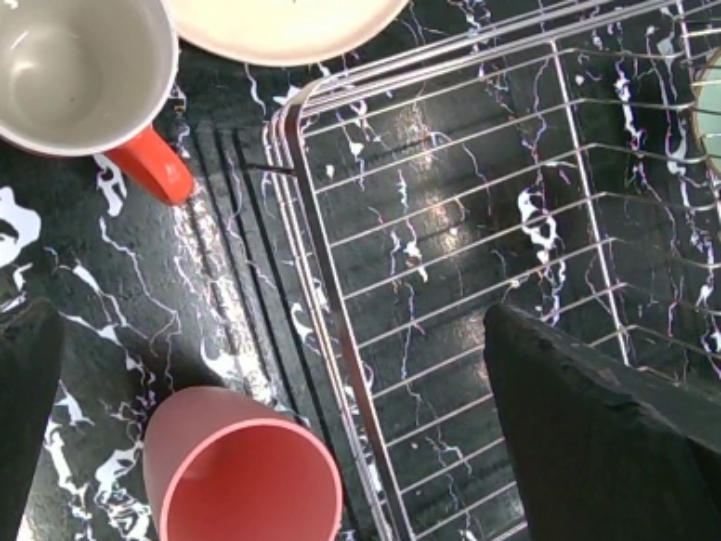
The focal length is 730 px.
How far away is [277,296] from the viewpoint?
0.405 meters

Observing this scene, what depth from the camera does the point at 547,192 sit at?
481 mm

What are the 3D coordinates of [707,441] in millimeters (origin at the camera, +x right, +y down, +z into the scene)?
(37, 18, 84)

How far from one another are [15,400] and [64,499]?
279mm

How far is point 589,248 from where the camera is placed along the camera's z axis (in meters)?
0.500

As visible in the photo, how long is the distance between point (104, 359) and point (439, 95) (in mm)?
245

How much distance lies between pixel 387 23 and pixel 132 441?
267 mm

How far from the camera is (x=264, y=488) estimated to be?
35.6 cm

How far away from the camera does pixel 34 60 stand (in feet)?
1.076

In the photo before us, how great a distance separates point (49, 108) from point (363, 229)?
0.185 metres

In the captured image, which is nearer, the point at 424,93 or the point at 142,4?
the point at 142,4

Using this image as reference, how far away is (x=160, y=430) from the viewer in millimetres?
340

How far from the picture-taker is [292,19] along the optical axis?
1.259 feet

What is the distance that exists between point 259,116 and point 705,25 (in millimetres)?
343

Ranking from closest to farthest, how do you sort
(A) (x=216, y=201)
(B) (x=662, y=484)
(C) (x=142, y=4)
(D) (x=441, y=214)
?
(B) (x=662, y=484)
(C) (x=142, y=4)
(A) (x=216, y=201)
(D) (x=441, y=214)

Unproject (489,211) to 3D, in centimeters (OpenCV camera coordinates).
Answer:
(8.0, -3.8, 46.2)

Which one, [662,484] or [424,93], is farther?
[424,93]

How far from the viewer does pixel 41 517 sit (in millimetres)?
360

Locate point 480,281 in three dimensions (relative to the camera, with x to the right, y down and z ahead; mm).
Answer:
(74, 6, 464)

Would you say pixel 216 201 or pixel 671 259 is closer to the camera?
pixel 216 201

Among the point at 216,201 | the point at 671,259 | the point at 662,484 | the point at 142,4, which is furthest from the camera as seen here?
the point at 671,259

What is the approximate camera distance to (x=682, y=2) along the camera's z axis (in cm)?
51.8

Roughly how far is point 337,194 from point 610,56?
220 mm
